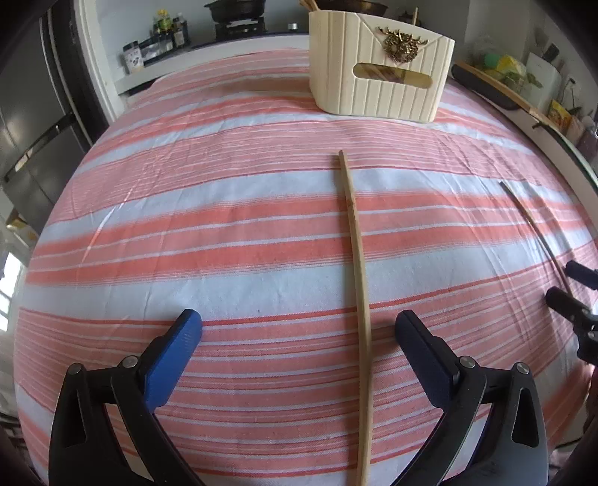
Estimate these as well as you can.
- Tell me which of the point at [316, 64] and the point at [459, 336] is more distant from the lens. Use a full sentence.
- Checking the point at [316, 64] against the point at [459, 336], the farther from the camera turns out to be the point at [316, 64].
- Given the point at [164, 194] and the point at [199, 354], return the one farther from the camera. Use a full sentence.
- Out of the point at [164, 194] and the point at [199, 354], the one further from the camera is the point at [164, 194].
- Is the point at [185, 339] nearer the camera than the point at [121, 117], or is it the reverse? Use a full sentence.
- Comparing the point at [185, 339] with the point at [121, 117], the nearer to the camera is the point at [185, 339].
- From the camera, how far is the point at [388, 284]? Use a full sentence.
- The range from the camera to the point at [388, 284] is 11.6 cm.
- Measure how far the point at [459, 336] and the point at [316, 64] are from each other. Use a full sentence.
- The direct distance between the point at [459, 336] and the point at [316, 64] works out to 29.2 cm.
